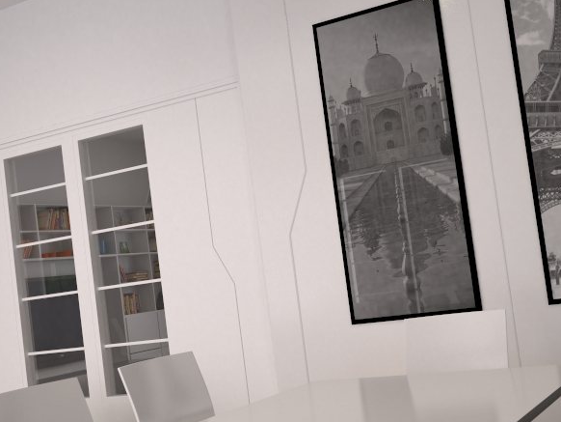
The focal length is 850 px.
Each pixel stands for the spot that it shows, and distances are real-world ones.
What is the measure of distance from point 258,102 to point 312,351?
1543 millimetres

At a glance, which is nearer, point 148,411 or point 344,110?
point 148,411

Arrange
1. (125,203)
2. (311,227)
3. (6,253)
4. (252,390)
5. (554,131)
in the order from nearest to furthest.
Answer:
(554,131), (311,227), (252,390), (125,203), (6,253)

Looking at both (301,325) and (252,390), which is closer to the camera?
(301,325)

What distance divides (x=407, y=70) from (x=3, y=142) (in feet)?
10.9

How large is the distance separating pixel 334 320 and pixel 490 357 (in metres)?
1.50

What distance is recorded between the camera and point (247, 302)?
18.0 feet

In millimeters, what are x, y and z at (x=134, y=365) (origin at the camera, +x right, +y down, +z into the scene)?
(-584, 619, 3443)

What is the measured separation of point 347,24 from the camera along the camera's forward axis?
4.95m

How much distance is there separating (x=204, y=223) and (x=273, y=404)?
2.58m

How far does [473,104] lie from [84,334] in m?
3.27

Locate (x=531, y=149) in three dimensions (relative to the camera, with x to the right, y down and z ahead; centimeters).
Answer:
(131, -32, 440)

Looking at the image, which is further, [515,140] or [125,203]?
[125,203]

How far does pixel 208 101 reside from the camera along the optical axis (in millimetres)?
5663

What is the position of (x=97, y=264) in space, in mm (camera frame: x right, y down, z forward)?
(-1309, 382, 6192)

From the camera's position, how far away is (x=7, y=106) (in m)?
6.60

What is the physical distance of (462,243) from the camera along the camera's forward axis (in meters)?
4.59

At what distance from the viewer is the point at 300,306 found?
16.8 ft

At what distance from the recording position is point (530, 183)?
4425mm

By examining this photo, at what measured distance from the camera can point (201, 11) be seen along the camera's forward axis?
18.7 feet

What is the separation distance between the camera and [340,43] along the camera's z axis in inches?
196

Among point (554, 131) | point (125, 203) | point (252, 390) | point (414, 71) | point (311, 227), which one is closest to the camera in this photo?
point (554, 131)

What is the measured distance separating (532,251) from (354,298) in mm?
1065
